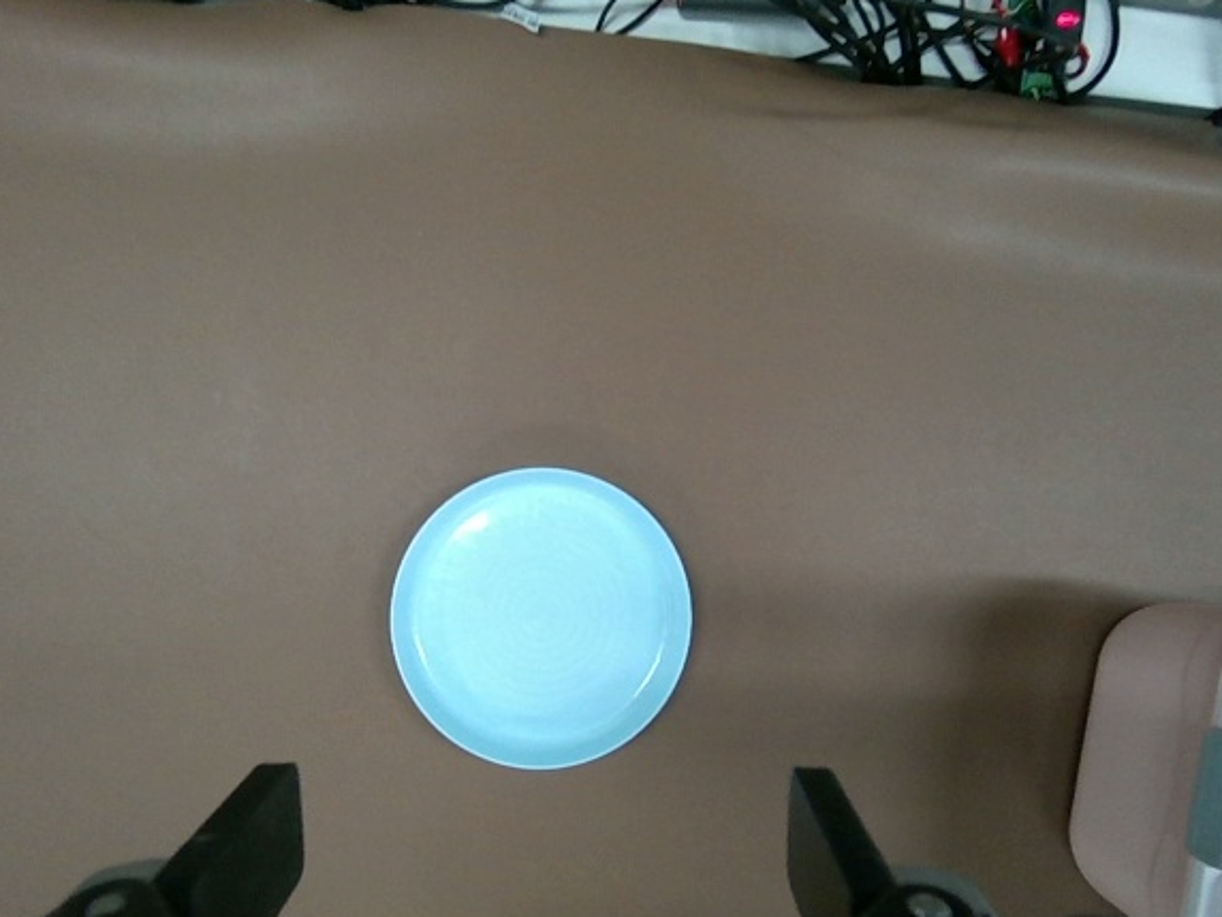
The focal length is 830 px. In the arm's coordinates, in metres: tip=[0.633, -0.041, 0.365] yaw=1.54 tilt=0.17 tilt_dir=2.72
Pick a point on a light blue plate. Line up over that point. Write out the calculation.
Light blue plate: at (539, 608)
Spot straight below the gripper: (544, 641)
Gap right in the image ≈ -0.003 m
Gap up in the image ≈ 0.021 m
Image right, in the arm's axes = (cos(yaw), sin(yaw)) = (cos(1.54), sin(1.54)) = (0.031, 1.000)
Image up, in the arm's axes = (-sin(yaw), cos(yaw)) = (-1.000, 0.031)
Move = gap right * image right + gap up * image up = -0.003 * (0.031, 1.000) + 0.021 * (-1.000, 0.031) = (-0.021, -0.002) m
Target = tip + move = (0.633, -0.041) + (-0.021, -0.002) = (0.612, -0.043) m
Distance to move = sqrt((-0.021)^2 + (-0.002)^2) = 0.021 m
Lined up to begin with (within 0.02 m)? 0.021 >= 0.02, so no
